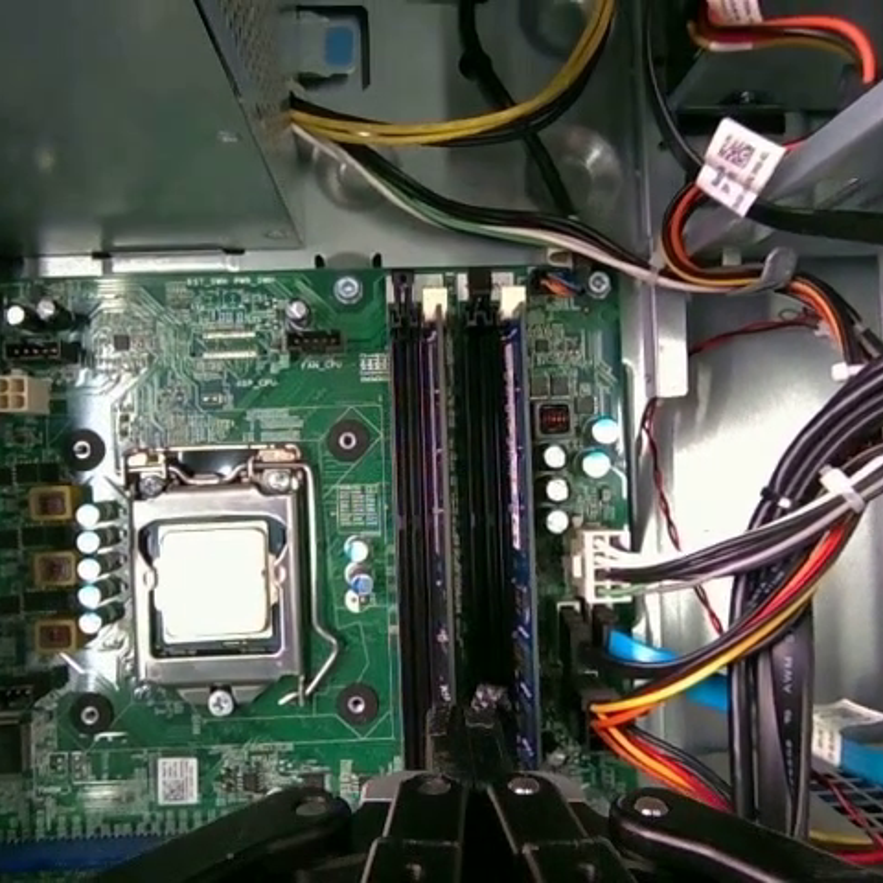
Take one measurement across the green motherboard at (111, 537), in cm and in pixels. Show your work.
Real size ≈ 15.9 cm
Edge pixels: (105, 278), (120, 837)
Size in the image = √((120 − 105)² + (837 − 278)²) = 559 px
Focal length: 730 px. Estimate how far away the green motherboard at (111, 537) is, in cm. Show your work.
Distance = focal length × real size ÷ size in the image = 730 × 15.9 ÷ 559 = 20.8 cm
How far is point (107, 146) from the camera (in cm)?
14.6
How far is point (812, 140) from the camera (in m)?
0.13
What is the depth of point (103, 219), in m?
0.19
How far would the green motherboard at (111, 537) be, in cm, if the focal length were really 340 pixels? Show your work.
Distance = focal length × real size ÷ size in the image = 340 × 15.9 ÷ 559 = 9.7 cm
